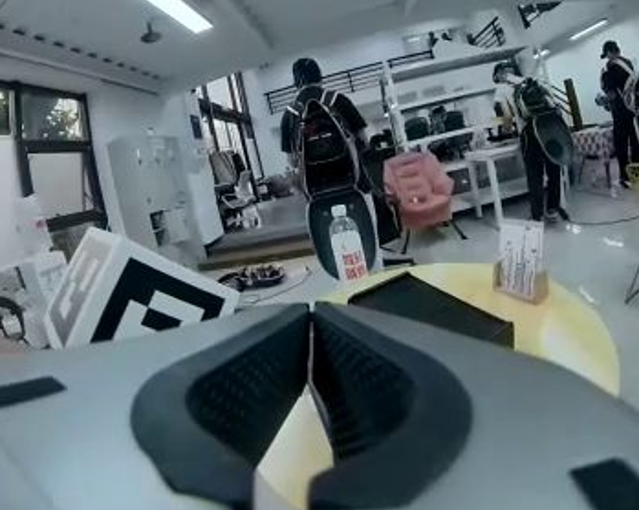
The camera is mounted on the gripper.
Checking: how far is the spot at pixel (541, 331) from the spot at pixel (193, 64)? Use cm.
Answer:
Around 441.4 cm
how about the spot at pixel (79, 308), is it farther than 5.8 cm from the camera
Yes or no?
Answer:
Yes
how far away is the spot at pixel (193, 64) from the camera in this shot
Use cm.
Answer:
Around 307.2 cm
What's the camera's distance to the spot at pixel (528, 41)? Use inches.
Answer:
Around 91.8 in
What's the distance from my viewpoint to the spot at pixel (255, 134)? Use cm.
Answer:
Around 437.5 cm
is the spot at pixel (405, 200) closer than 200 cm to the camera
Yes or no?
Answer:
No
